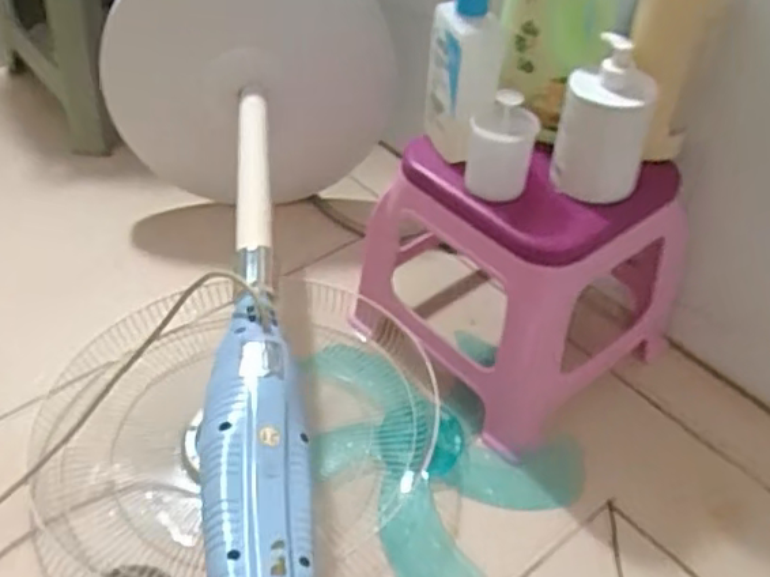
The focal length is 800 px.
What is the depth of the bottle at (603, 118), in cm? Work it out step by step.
Opposite edges: (624, 36), (585, 201)
Real size ≈ 16.2 cm
Size in pixels = sqrt((624 - 585)^2 + (201 - 36)^2) = 170 px
Distance from the camera = focal length * real size / size in pixels = 800 * 16.2 / 170 = 76.2 cm
